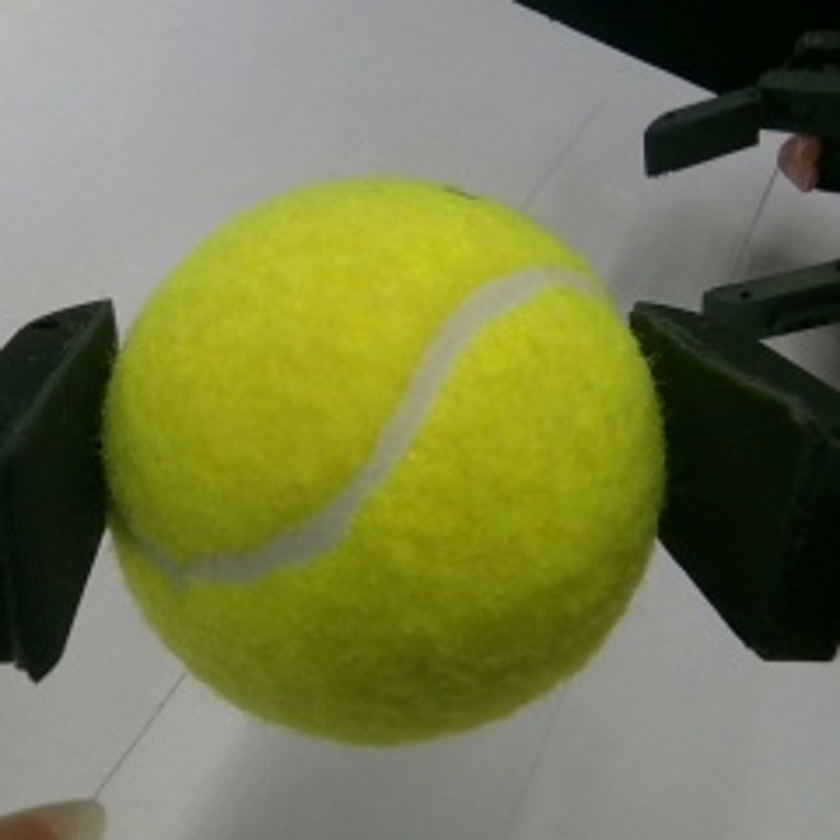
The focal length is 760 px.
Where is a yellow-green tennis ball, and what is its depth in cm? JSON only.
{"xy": [386, 428], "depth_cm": 7.5}
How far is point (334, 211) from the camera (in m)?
0.085
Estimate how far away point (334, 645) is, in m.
0.079
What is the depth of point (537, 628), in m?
0.080
